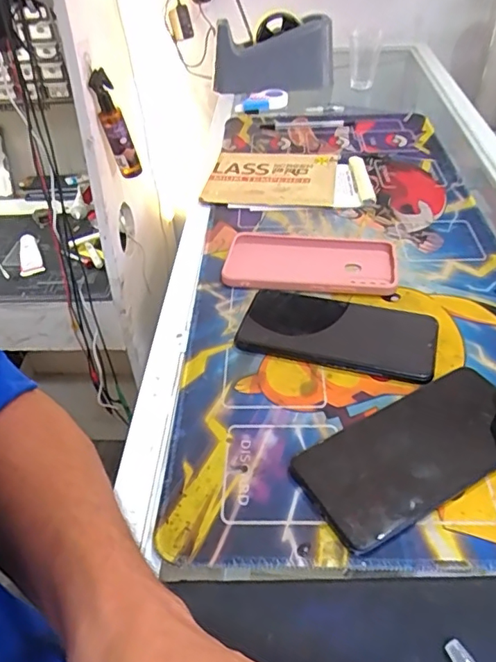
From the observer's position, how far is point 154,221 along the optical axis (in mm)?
1126

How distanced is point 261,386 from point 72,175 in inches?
36.01

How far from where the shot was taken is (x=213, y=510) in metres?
0.320

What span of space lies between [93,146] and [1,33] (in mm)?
179

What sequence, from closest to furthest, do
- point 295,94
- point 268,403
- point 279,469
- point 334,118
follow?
point 279,469, point 268,403, point 334,118, point 295,94

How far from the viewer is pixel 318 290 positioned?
0.465 metres

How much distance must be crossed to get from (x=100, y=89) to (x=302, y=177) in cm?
34.9

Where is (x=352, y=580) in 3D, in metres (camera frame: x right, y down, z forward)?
(0.058, 0.139, 0.287)

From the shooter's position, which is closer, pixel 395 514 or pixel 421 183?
pixel 395 514

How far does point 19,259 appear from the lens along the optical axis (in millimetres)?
1007

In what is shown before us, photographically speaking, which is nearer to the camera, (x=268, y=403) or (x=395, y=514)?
(x=395, y=514)

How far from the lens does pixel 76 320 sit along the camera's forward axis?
958 millimetres

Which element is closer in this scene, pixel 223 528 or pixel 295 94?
pixel 223 528

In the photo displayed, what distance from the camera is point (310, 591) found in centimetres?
28.4

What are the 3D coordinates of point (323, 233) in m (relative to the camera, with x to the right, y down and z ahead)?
(0.078, -0.100, 0.535)

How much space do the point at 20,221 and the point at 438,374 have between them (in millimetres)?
977

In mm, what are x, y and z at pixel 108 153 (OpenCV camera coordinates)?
(-218, -277, 823)

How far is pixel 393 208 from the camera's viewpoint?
57.3 centimetres

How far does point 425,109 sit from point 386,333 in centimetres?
60.7

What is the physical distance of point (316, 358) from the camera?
0.409 meters

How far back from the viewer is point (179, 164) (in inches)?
46.53

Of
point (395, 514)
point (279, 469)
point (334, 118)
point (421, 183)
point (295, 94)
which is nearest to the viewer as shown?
point (395, 514)

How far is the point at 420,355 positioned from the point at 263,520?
0.177 meters
